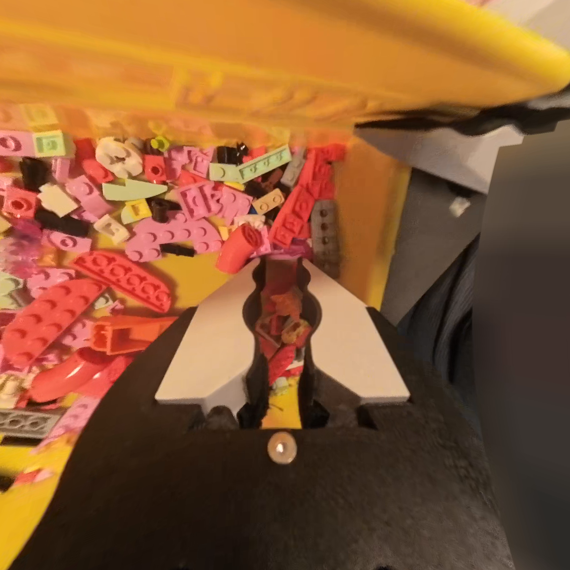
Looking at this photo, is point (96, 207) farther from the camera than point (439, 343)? Nope
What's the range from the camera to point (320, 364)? Roughly 2.8 inches
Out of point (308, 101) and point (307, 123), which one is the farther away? Point (307, 123)
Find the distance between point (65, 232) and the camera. Roughly 3.9 inches
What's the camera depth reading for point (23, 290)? Roughly 4.1 inches
